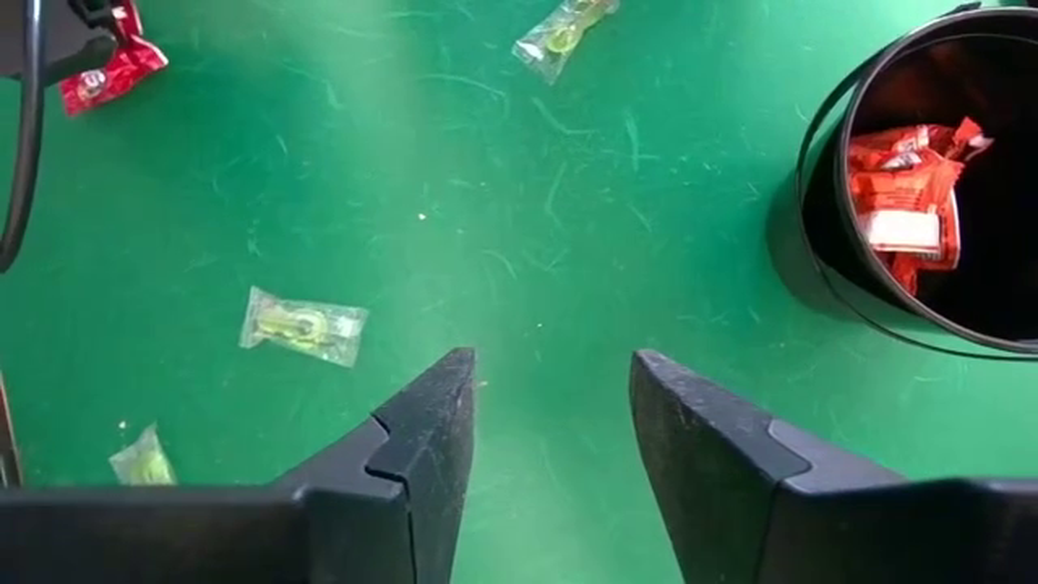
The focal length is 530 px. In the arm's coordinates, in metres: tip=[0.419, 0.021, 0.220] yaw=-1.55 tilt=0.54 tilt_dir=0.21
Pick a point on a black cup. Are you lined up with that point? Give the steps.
Black cup: at (1003, 195)
Spot straight below the gripper: (571, 378)
Gap right in the picture: about 0.235 m
Gap up in the picture: about 0.099 m
Picture right, in the arm's axes = (cos(yaw), sin(yaw)) = (cos(-1.55), sin(-1.55)) = (0.021, -1.000)
Picture up, in the arm's axes = (-sin(yaw), cos(yaw)) = (1.000, 0.021)
Move = gap right * picture right + gap up * picture up = 0.235 * (0.021, -1.000) + 0.099 * (1.000, 0.021) = (0.104, -0.233) m
Target = tip + move = (0.419, 0.021) + (0.104, -0.233) = (0.523, -0.212) m
Distance to move = sqrt(0.104^2 + (-0.233)^2) = 0.255 m
Lined up (within 0.02 m)? 0.255 >= 0.02, so no
